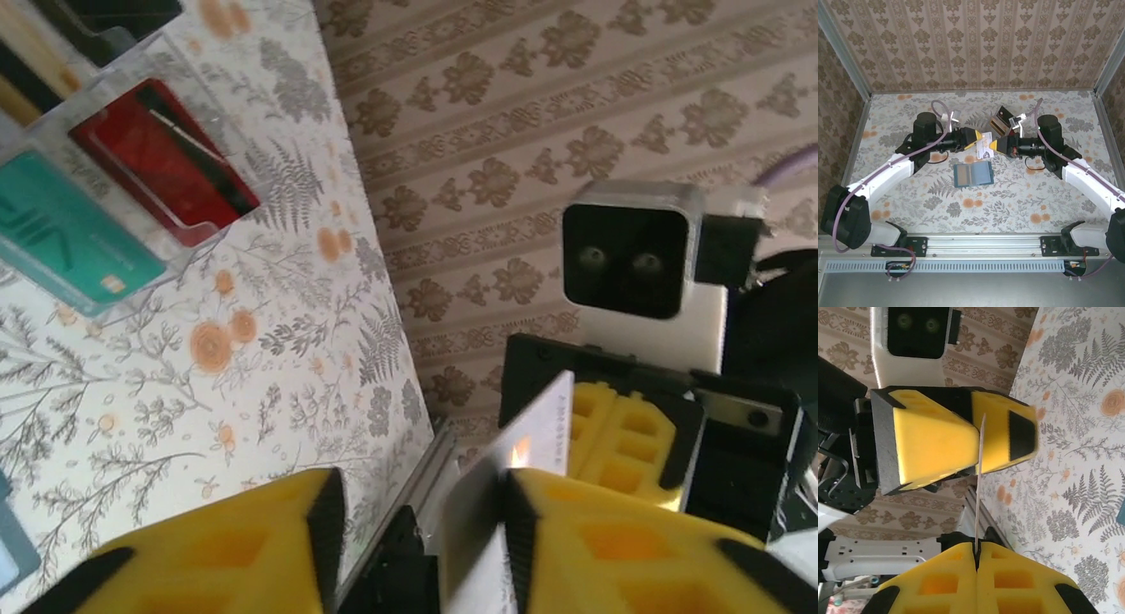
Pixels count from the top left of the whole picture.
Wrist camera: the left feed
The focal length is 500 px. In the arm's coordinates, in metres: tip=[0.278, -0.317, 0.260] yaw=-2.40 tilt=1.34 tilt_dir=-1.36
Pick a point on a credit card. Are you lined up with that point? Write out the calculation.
Credit card: at (517, 456)
Spot straight below the gripper: (423, 490)
Gap right in the picture ~ 0.005 m
Gap up in the picture ~ 0.006 m
Picture right, in the arm's axes = (cos(yaw), sin(yaw)) = (cos(-2.40), sin(-2.40)) = (-0.737, -0.675)
Picture up, in the arm's axes = (-sin(yaw), cos(yaw)) = (0.675, -0.737)
Move = gap right * picture right + gap up * picture up = 0.005 * (-0.737, -0.675) + 0.006 * (0.675, -0.737) = (0.000, -0.008) m
Target = tip + move = (0.278, -0.317) + (0.000, -0.008) = (0.278, -0.325) m
Length of the move = sqrt(0.000**2 + (-0.008)**2) = 0.008 m
Lined up (within 0.02 m)? 0.008 < 0.02, so yes
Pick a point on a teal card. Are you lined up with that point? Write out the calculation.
Teal card: at (70, 232)
Spot straight below the gripper: (423, 490)
Gap right in the picture ~ 0.011 m (measured in the arm's xy plane; from this camera angle, the point appears left of the landing spot)
Gap up in the picture ~ 0.146 m
Picture right, in the arm's axes = (cos(yaw), sin(yaw)) = (cos(-2.40), sin(-2.40)) = (-0.737, -0.675)
Picture up, in the arm's axes = (-sin(yaw), cos(yaw)) = (0.675, -0.737)
Move = gap right * picture right + gap up * picture up = 0.011 * (-0.737, -0.675) + 0.146 * (0.675, -0.737) = (0.090, -0.115) m
Target = tip + move = (0.278, -0.317) + (0.090, -0.115) = (0.368, -0.432) m
Length of the move = sqrt(0.090**2 + (-0.115)**2) = 0.146 m
Lined up (within 0.02 m)? 0.146 >= 0.02, so no
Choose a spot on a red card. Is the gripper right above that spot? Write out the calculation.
Red card: at (161, 161)
Spot straight below the gripper: (423, 490)
Gap right in the picture ~ 0.021 m (measured in the arm's xy plane; from this camera angle, the point appears left of the landing spot)
Gap up in the picture ~ 0.188 m
Picture right, in the arm's axes = (cos(yaw), sin(yaw)) = (cos(-2.40), sin(-2.40)) = (-0.737, -0.675)
Picture up, in the arm's axes = (-sin(yaw), cos(yaw)) = (0.675, -0.737)
Move = gap right * picture right + gap up * picture up = 0.021 * (-0.737, -0.675) + 0.188 * (0.675, -0.737) = (0.111, -0.153) m
Target = tip + move = (0.278, -0.317) + (0.111, -0.153) = (0.389, -0.470) m
Length of the move = sqrt(0.111**2 + (-0.153)**2) = 0.189 m
Lined up (within 0.02 m)? 0.189 >= 0.02, so no
